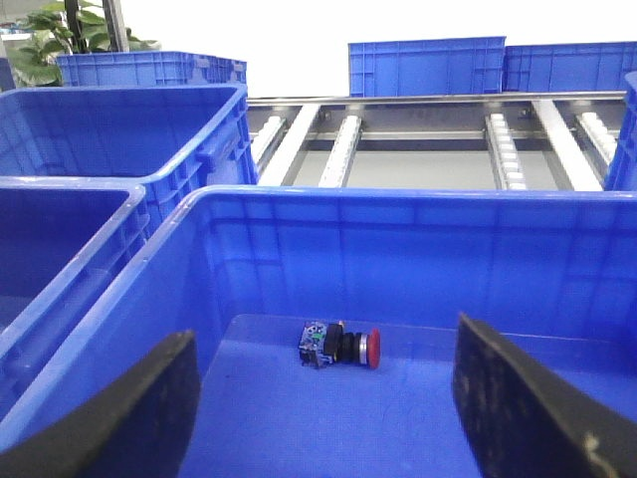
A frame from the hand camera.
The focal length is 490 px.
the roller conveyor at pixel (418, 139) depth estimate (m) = 1.074
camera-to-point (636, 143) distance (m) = 0.606
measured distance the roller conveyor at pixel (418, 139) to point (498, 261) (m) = 0.662
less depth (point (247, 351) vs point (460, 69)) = point (247, 351)
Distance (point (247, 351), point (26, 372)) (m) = 0.218
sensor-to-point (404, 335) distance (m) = 0.509
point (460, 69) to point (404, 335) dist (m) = 1.071
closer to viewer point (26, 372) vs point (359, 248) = point (26, 372)
